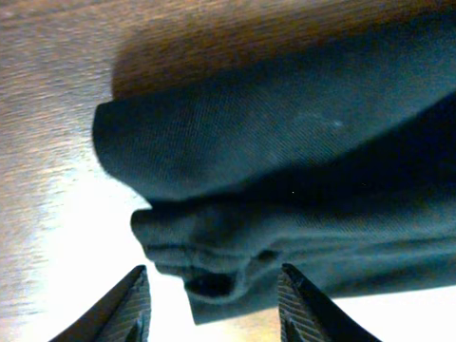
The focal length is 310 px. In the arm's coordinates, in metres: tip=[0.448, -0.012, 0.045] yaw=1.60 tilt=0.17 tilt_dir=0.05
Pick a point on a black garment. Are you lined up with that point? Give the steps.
Black garment: pixel (326, 161)
Spot straight below the gripper: (214, 237)
Offset right in the image ≈ 0.038 m
Offset up in the image ≈ 0.025 m
Image right, in the arm's axes = (cos(yaw), sin(yaw)) = (cos(1.60), sin(1.60)) = (-0.029, 1.000)
Image up, in the arm's axes = (-sin(yaw), cos(yaw)) = (-1.000, -0.029)
Move = offset right · image right + offset up · image up = 0.038 · (-0.029, 1.000) + 0.025 · (-1.000, -0.029) = (-0.026, 0.037) m
New position = tip + move = (0.448, -0.012) + (-0.026, 0.037) = (0.422, 0.025) m
Length of the move = √((-0.026)² + 0.037²) = 0.045 m
Lined up (within 0.02 m)? 0.045 ≥ 0.02, so no
